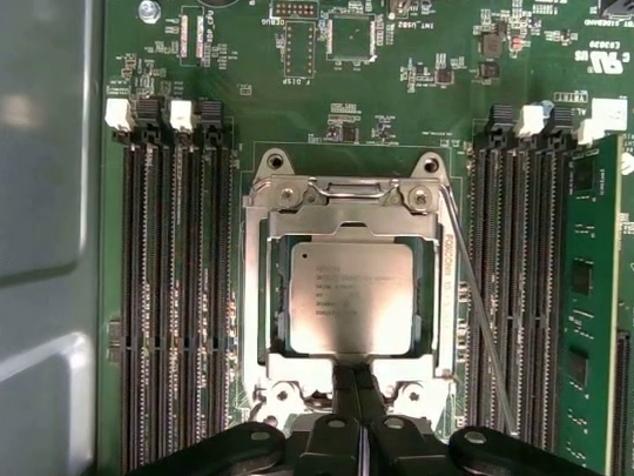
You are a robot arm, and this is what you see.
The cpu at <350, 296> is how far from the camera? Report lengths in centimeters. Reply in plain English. 16.2 cm from the camera.
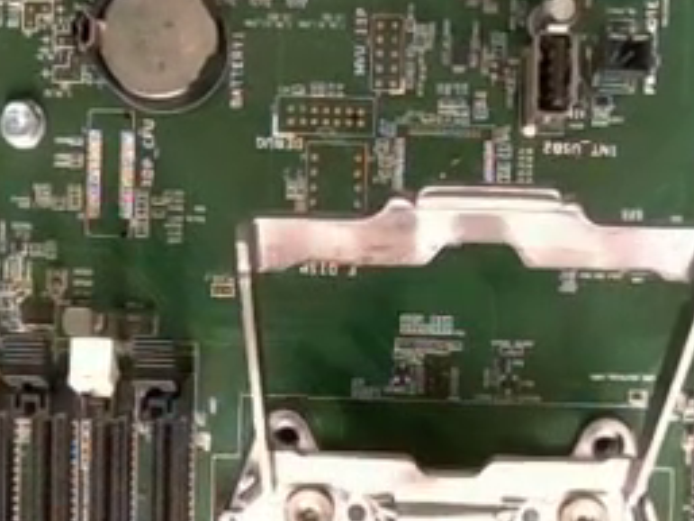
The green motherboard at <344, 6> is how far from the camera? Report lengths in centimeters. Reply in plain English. 19.0 cm from the camera.
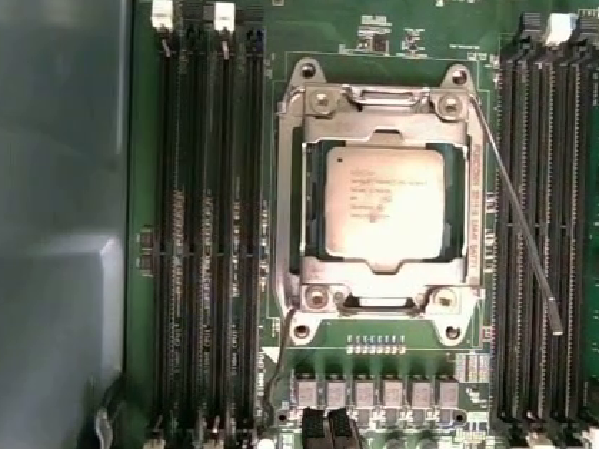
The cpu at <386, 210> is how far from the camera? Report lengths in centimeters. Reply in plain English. 20.1 cm from the camera.
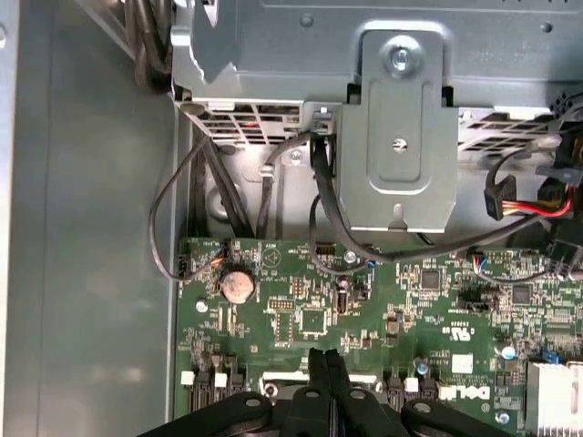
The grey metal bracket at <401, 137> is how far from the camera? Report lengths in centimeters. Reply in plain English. 15.0 cm from the camera.
